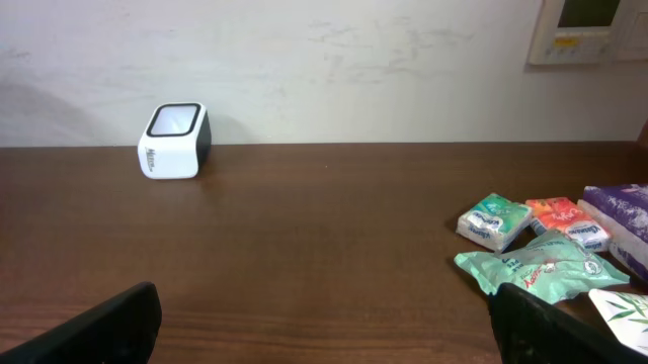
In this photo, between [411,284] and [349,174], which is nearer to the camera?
[411,284]

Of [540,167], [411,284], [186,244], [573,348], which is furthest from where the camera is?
[540,167]

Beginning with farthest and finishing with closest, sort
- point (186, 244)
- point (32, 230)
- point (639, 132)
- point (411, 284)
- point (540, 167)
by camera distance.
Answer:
1. point (639, 132)
2. point (540, 167)
3. point (32, 230)
4. point (186, 244)
5. point (411, 284)

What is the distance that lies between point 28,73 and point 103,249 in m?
0.431

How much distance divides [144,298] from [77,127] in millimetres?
695

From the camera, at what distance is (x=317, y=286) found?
0.320 m

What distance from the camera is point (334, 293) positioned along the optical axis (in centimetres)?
31.2

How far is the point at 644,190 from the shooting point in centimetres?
34.7

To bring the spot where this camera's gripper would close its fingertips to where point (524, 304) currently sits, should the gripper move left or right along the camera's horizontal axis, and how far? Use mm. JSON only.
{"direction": "right", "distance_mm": 50}

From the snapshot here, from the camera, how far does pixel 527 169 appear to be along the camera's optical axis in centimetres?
51.9

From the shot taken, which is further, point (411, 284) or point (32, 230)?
point (32, 230)

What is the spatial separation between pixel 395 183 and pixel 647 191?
276 millimetres

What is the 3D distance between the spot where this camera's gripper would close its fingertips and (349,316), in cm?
21.3

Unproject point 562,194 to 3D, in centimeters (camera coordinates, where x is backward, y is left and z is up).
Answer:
(-45.5, -33.7, -1.9)

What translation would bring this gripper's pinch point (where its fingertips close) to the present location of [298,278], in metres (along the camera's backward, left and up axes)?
(-0.235, 0.023, -0.063)

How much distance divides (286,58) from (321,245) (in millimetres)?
337

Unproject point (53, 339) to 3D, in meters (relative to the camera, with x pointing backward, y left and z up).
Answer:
(-0.063, 0.052, -0.031)

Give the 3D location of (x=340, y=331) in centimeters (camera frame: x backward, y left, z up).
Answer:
(-27.7, -1.7, -12.7)

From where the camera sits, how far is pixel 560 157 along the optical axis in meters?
0.556

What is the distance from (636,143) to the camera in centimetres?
59.9

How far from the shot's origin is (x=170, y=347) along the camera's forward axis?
266 millimetres

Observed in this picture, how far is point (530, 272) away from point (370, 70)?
39.2 cm

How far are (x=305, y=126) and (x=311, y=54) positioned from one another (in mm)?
129

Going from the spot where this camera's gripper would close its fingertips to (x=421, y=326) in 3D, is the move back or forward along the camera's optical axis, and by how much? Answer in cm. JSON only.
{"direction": "forward", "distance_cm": 18.4}

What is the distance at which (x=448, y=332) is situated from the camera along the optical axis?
0.274 metres

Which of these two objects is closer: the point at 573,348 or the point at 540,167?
the point at 573,348

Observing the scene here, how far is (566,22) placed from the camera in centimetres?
50.2
